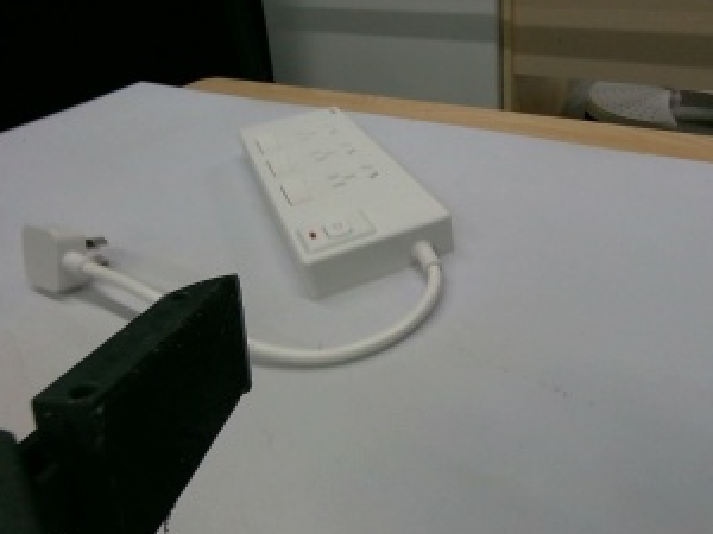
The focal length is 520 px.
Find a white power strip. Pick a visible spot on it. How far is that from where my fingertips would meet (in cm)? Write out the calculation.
Where the fingertips would meet: pixel (477, 288), depth ~ 11.2 cm
White power strip: pixel (355, 212), depth ~ 29.6 cm
Forward = object depth - fingertip depth = 29.6 - 11.2 = 18.4 cm
Right of the fingertips ~ -5.5 cm
Down from the fingertips ~ -3.3 cm
Distance = sqrt(forward**2 + right**2 + down**2) = sqrt(18.4**2 + (-5.5)**2 + (-3.3)**2) = 19.5 cm
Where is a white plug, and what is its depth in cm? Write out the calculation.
Pixel: (58, 248)
Edge pixels: (62, 229), (62, 290)
Span in the image = 290 - 229 = 61 px
Real span ~ 3.4 cm
Depth = focal length * real span / span in the image = 520 * 3.4 / 61 = 29.0 cm
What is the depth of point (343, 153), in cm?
36.5
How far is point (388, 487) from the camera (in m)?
0.185
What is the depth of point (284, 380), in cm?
23.0
